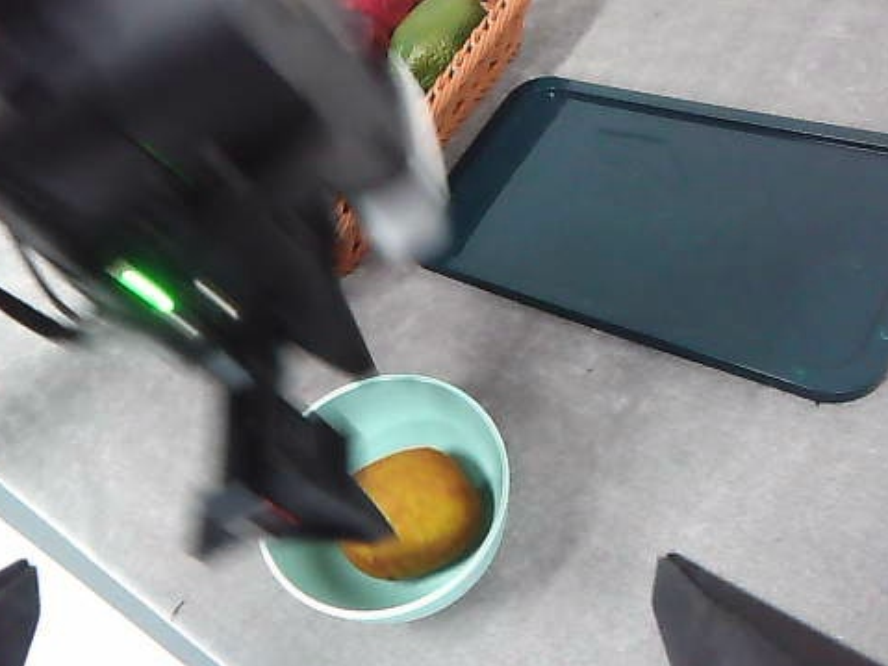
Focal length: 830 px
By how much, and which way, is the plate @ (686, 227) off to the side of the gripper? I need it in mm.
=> I'd say 185 millimeters to the right.
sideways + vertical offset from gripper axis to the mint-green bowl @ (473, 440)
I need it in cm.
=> The alignment correction needed for the mint-green bowl @ (473, 440) in the gripper frame is 6.0 centimeters to the right and 9.9 centimeters down.
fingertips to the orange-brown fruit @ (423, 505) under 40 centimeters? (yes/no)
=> Yes
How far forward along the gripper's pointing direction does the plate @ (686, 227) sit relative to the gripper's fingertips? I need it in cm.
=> 35.1 centimeters more.
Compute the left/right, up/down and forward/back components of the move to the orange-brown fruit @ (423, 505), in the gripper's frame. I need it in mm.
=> Shift 34 millimeters to the right, 116 millimeters down and 226 millimeters forward.
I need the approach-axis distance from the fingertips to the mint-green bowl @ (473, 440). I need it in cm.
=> 25.8 centimeters or so.
